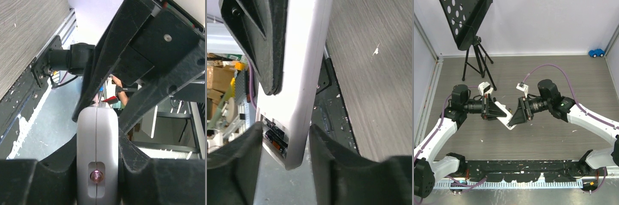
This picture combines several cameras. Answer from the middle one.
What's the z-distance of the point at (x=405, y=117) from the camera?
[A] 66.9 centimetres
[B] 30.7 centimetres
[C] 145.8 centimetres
[B]
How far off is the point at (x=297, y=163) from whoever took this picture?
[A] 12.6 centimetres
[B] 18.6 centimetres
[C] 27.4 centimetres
[A]
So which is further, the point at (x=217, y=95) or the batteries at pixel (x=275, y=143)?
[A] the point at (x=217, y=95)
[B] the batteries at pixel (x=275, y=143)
[A]
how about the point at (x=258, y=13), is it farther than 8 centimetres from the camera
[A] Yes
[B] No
[A]
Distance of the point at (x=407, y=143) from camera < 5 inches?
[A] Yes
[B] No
[B]
